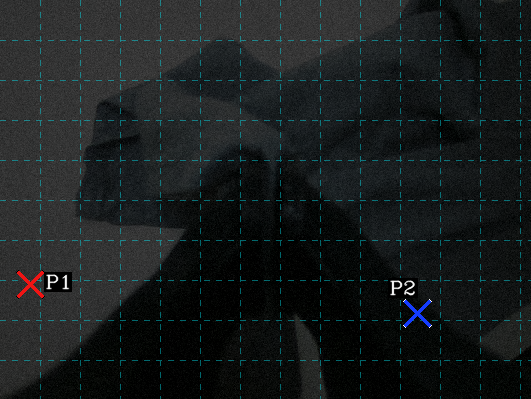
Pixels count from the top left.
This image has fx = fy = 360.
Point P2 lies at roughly 2.4 in from the camera.
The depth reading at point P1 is 11.2 in.
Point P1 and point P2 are 12.2 in apart.
